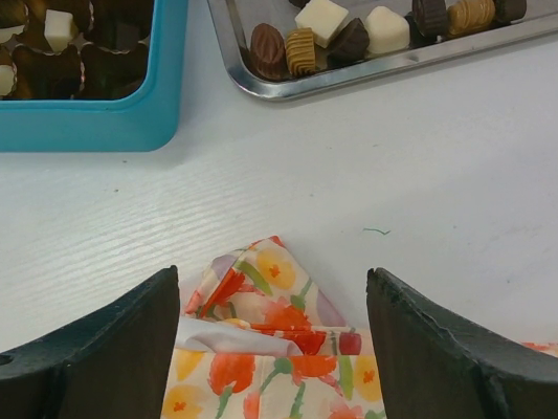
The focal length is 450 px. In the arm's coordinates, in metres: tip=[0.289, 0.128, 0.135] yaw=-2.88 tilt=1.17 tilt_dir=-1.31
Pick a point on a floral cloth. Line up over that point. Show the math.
Floral cloth: at (267, 415)
Going straight down, the gripper lands at: (275, 310)
Offset right in the picture ≈ -0.005 m
Offset up in the picture ≈ -0.056 m
Picture right, in the arm's axes = (cos(yaw), sin(yaw)) = (cos(-2.88), sin(-2.88)) = (-0.966, -0.259)
Picture up, in the arm's axes = (-sin(yaw), cos(yaw)) = (0.259, -0.966)
Move = offset right * picture right + offset up * picture up = -0.005 * (-0.966, -0.259) + (-0.056) * (0.259, -0.966) = (-0.010, 0.055) m
New position = tip + move = (0.289, 0.128) + (-0.010, 0.055) = (0.279, 0.183) m
Distance to move = sqrt((-0.010)^2 + 0.055^2) = 0.056 m
Lined up before moving (within 0.02 m)? 0.056 >= 0.02, so no
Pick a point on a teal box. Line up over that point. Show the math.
Teal box: at (129, 124)
Going straight down, the gripper lands at: (275, 310)
Offset right in the picture ≈ -0.085 m
Offset up in the picture ≈ 0.107 m
Picture right, in the arm's axes = (cos(yaw), sin(yaw)) = (cos(-2.88), sin(-2.88)) = (-0.966, -0.259)
Picture up, in the arm's axes = (-sin(yaw), cos(yaw)) = (0.259, -0.966)
Move = offset right * picture right + offset up * picture up = -0.085 * (-0.966, -0.259) + 0.107 * (0.259, -0.966) = (0.110, -0.081) m
New position = tip + move = (0.289, 0.128) + (0.110, -0.081) = (0.399, 0.047) m
Distance to move = sqrt(0.110^2 + (-0.081)^2) = 0.137 m
Lined up before moving (within 0.02 m)? 0.137 >= 0.02, so no
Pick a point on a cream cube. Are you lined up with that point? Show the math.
Cream cube: at (322, 15)
Going straight down, the gripper lands at: (275, 310)
Offset right in the picture ≈ 0.033 m
Offset up in the picture ≈ 0.196 m
Picture right, in the arm's axes = (cos(yaw), sin(yaw)) = (cos(-2.88), sin(-2.88)) = (-0.966, -0.259)
Picture up, in the arm's axes = (-sin(yaw), cos(yaw)) = (0.259, -0.966)
Move = offset right * picture right + offset up * picture up = 0.033 * (-0.966, -0.259) + 0.196 * (0.259, -0.966) = (0.019, -0.198) m
New position = tip + move = (0.289, 0.128) + (0.019, -0.198) = (0.308, -0.070) m
Distance to move = sqrt(0.019^2 + (-0.198)^2) = 0.199 m
Lined up (within 0.02 m)? 0.199 >= 0.02, so no
